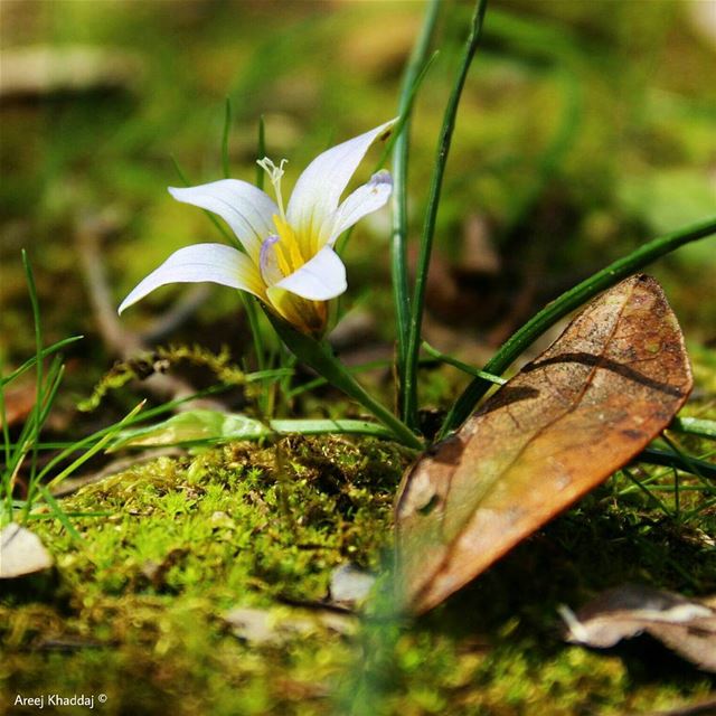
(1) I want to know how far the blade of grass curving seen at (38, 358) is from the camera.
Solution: 16.1cm, roughly.
